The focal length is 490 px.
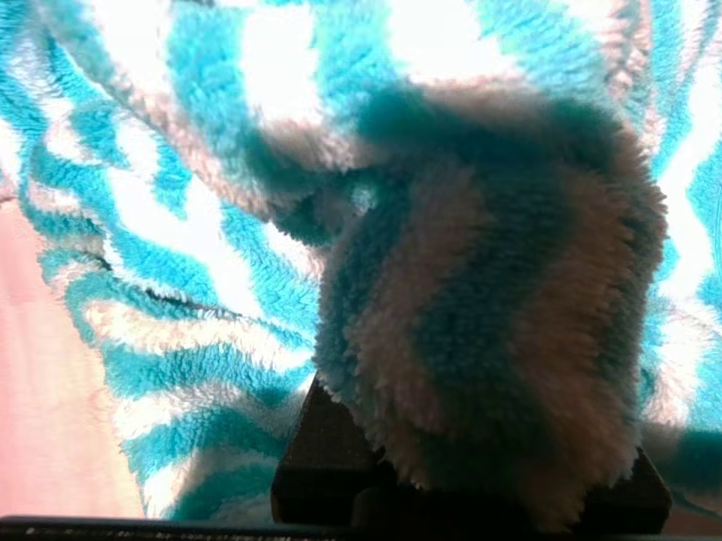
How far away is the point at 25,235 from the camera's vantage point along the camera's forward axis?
0.16m

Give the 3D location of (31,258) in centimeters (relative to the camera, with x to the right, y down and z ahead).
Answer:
(-10.2, -0.4, 15.8)

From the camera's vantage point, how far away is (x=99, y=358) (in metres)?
0.15

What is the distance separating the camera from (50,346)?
158mm

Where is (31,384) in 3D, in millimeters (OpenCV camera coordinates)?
(-103, 36, 159)

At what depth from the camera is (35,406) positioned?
0.520ft

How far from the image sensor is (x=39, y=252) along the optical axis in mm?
158

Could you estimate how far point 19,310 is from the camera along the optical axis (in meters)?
0.16

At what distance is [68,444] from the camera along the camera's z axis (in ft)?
0.51

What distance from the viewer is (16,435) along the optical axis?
0.16 meters

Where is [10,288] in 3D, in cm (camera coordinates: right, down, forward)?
(-10.9, 0.6, 16.0)

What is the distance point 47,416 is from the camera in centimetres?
15.8
